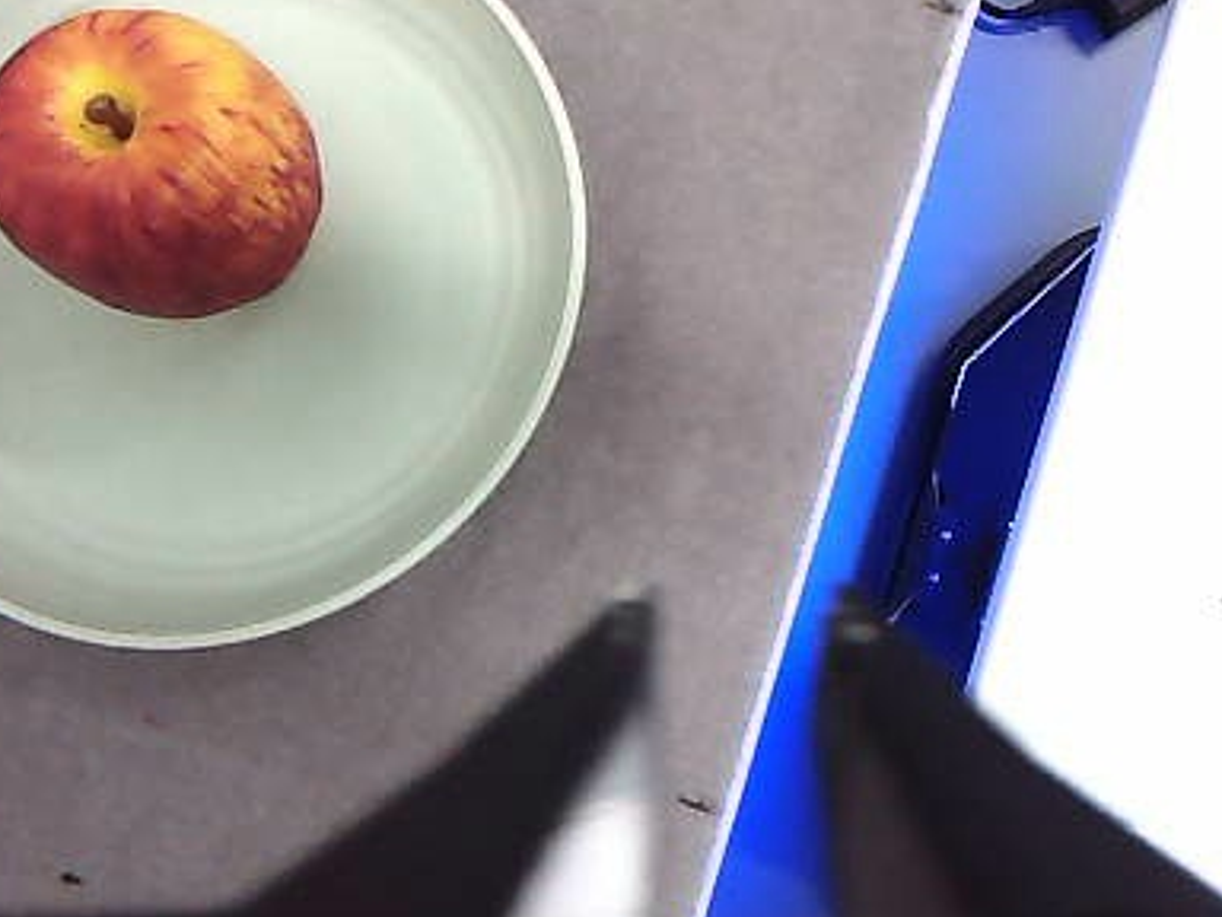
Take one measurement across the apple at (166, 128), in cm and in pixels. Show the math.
Actual span ≈ 6.4 cm
Opposite edges: (86, 290), (215, 31)
Apparent span = √((215 - 86)² + (290 - 31)²) = 289 px
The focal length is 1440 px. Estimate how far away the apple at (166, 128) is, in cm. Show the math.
Distance from the camera = focal length × actual span / apparent span = 1440 × 6.4 / 289 = 31.9 cm
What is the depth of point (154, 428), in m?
0.378
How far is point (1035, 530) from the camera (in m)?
0.364
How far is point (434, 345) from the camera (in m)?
0.378
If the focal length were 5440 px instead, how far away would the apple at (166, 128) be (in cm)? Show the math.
Distance from the camera = focal length × actual span / apparent span = 5440 × 6.4 / 289 = 120.5 cm
